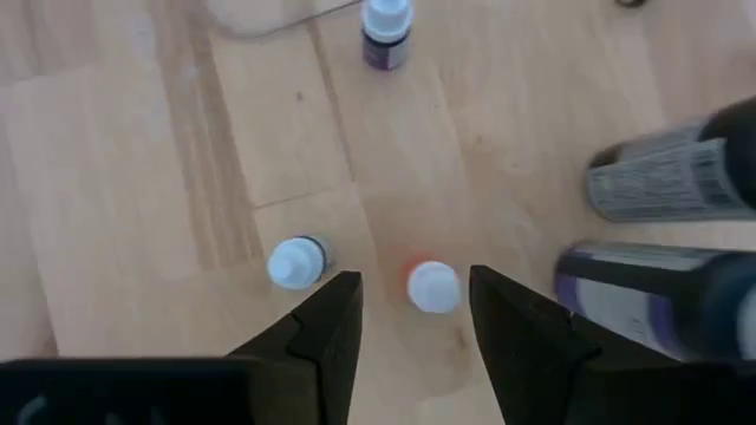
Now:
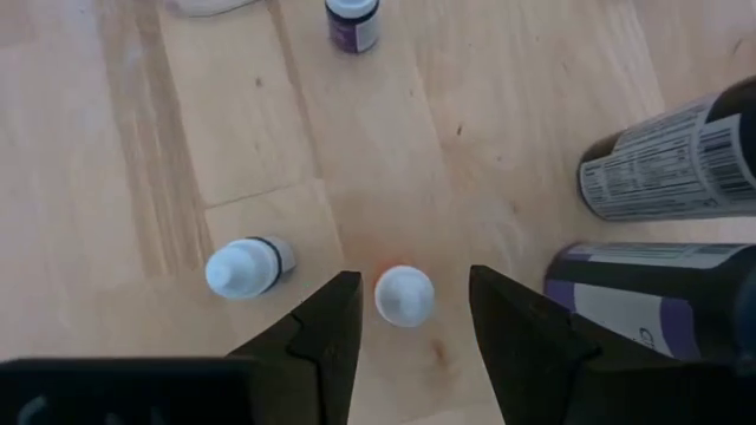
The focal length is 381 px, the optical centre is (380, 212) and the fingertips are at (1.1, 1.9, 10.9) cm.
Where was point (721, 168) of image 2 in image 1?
[709, 181]
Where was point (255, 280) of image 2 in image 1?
[308, 273]
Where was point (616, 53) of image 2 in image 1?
[621, 69]
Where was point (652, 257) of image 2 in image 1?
[643, 259]
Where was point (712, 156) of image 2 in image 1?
[702, 171]
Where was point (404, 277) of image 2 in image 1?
[432, 270]
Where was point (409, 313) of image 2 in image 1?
[437, 302]
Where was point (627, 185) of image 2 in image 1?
[629, 192]
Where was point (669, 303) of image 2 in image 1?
[655, 300]
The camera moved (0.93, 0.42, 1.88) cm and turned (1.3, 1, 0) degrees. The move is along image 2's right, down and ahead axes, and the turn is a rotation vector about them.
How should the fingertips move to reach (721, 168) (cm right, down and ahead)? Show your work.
In image 1: (709, 181)
Lens distortion: small
Corrected for the turn = (709, 181) rotated by (-1.3, -1, 0) degrees = (697, 190)
Disparity in x = 697 − 721 = -24 px
Pixels from centre = 697 − 380 = 317 px
Depth = (focal length × move right − pixels from centre × move ahead) / disparity = (381 × 0.93 − 317 × 1.88) / (-24) = (354.33 − 595.96) / (-24) = -241.63 / (-24) = 10.1 cm
Right of the camera ≈ 9.2 cm
Down from the camera ≈ -1.2 cm
Offset = (right, down, depth) − fingertips = (9.2, -1.2, 10.1) − (1.1, 1.9, 10.9) = (8.1, -3.1, -0.8) cm
Would the fingertips close on that exact spot? no
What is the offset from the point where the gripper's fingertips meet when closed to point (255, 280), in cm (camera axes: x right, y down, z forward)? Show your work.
In image 1: (308, 273)
Lens distortion: small
Corrected for the turn = (308, 273) rotated by (-1.3, -1, 0) degrees = (301, 282)
Disparity in x = 301 − 255 = 46 px
Pixels from centre = 301 − 380 = -79 px
Depth = (focal length × move right − pixels from centre × move ahead) / disparity = (381 × 0.93 − (-79) × 1.88) / 46 = (354.33 − (-148.52)) / 46 = 502.85 / 46 = 10.9 cm
Right of the camera = (x − centre x) × depth / focal length = (255 − 380) × 10.9 / 381 = -3.6 cm
Down from the camera = (y − centre y) × depth / focal length = (280 − 212) × 10.9 / 381 = 1.9 cm
Offset = (right, down, depth) − fingertips = (-3.6, 1.9, 10.9) − (1.1, 1.9, 10.9) = (-4.7, 0.0, 0.0) cm
Would the fingertips close on that exact spot? maybe
